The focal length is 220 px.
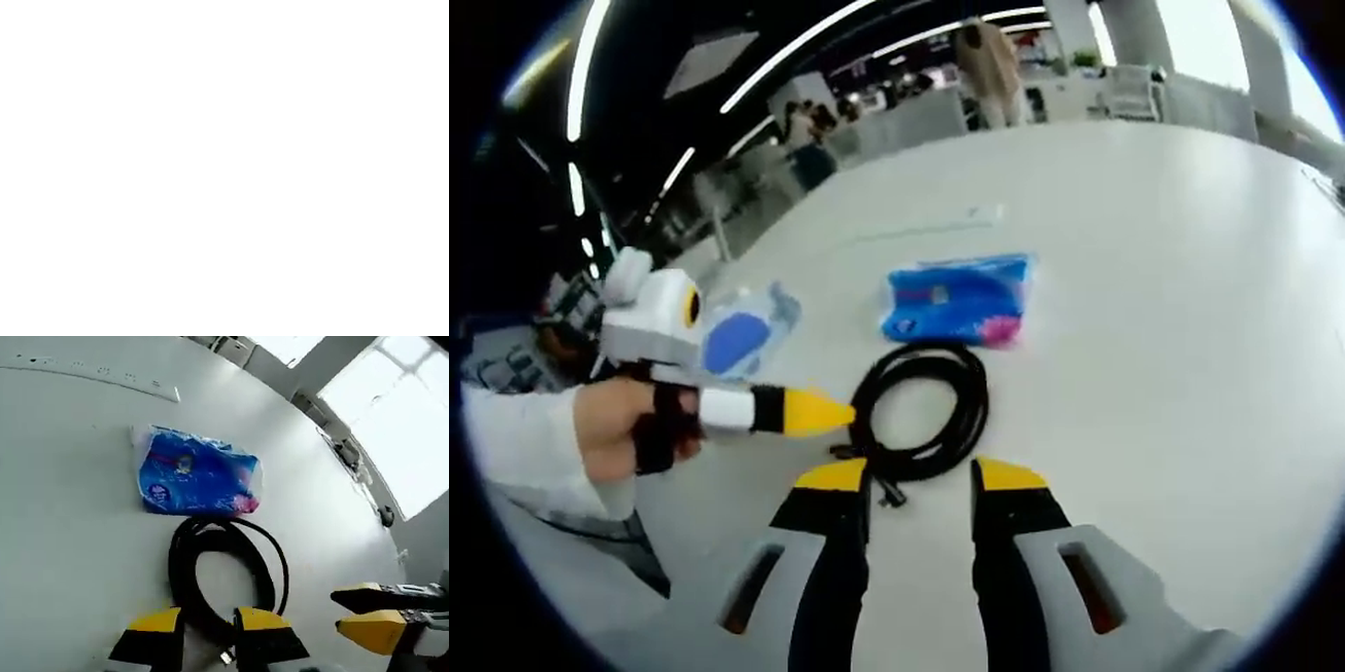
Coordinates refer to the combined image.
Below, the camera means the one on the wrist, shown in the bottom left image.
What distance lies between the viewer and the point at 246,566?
193 millimetres

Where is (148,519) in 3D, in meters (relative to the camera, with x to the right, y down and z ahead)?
(-0.058, 0.012, 0.159)

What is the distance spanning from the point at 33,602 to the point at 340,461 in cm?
122.0

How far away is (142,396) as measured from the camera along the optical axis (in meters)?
0.248

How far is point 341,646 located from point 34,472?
385 millimetres

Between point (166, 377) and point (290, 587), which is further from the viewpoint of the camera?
point (166, 377)

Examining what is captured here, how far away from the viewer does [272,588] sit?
0.581ft

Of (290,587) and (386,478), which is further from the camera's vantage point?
(386,478)

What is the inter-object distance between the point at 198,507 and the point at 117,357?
1.027 ft

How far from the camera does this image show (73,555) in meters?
0.108

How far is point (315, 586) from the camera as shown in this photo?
25.0 centimetres

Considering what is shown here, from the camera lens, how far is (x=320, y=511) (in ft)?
1.310

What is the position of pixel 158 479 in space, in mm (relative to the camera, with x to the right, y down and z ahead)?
(-56, -21, 177)

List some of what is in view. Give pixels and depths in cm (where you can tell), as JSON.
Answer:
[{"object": "coiled black cable", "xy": [228, 568]}, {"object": "blue tissue pack", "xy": [198, 472], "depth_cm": 21.1}]

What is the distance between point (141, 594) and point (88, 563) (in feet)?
0.128

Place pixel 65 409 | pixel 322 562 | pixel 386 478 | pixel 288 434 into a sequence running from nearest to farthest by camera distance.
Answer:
1. pixel 65 409
2. pixel 322 562
3. pixel 288 434
4. pixel 386 478

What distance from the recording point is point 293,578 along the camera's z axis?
0.752 ft

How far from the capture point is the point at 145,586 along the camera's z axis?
12.8 cm
